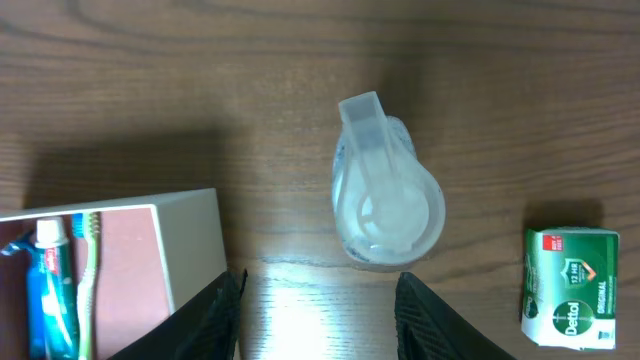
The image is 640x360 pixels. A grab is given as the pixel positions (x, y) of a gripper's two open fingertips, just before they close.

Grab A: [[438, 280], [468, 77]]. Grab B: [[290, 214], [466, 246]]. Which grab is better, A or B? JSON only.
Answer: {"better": "B", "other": "slips"}

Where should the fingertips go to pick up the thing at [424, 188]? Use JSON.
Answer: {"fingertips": [[313, 175], [456, 183]]}

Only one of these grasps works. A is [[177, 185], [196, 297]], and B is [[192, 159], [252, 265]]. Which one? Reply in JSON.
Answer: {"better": "A", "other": "misses"}

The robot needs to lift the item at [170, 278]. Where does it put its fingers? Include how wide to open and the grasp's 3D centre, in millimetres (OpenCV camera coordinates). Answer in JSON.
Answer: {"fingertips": [[164, 179], [205, 299]], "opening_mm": 87, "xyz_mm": [-91, 42, 222]}

